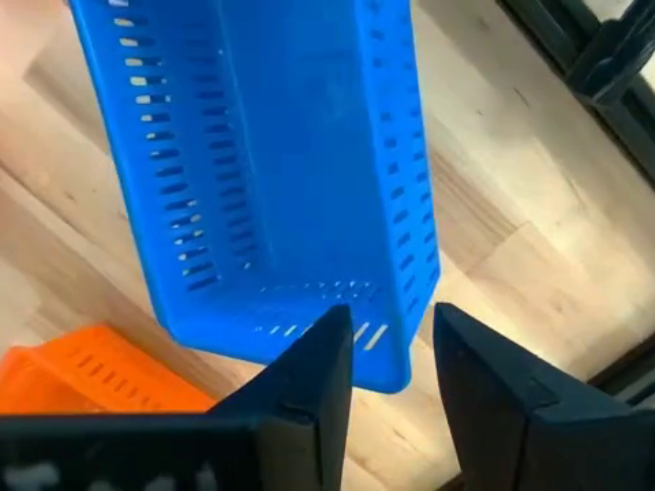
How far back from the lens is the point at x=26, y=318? 27 cm
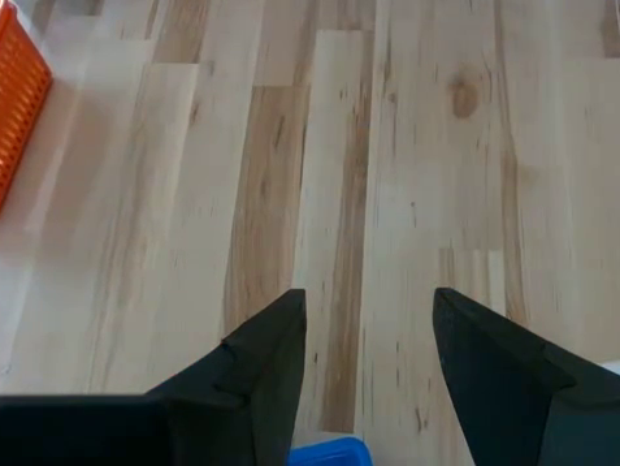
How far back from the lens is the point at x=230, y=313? 27 cm
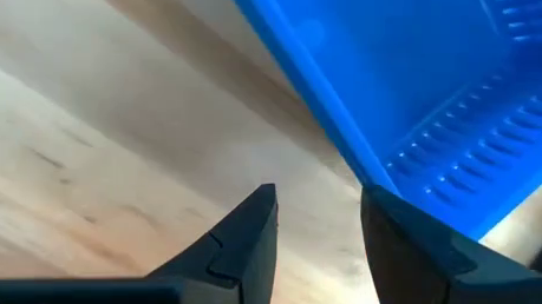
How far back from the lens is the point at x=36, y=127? 15 cm
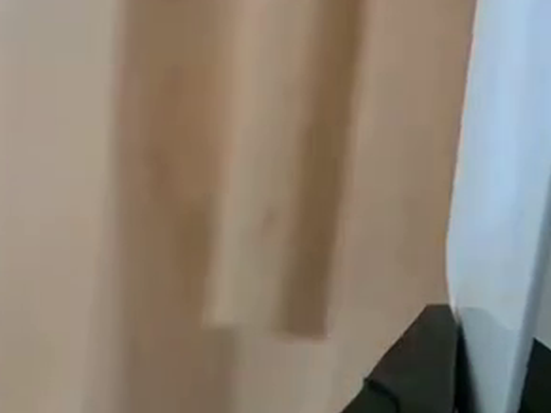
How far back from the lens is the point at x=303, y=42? 22 cm
